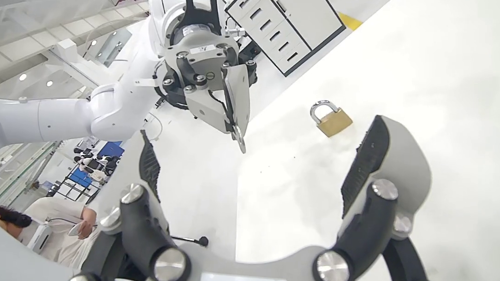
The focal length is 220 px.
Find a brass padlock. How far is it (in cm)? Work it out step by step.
Location: (335, 122)
Endpoints: (317, 126), (339, 109)
Apparent size = sqrt((339 - 317)**2 + (126 - 109)**2) = 28 px
True size ~ 4.0 cm
Distance from the camera = focal length * true size / apparent size = 220 * 4.0 / 28 = 31.4 cm
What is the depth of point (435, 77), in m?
0.269
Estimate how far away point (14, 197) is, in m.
3.857
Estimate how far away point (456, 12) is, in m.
0.299
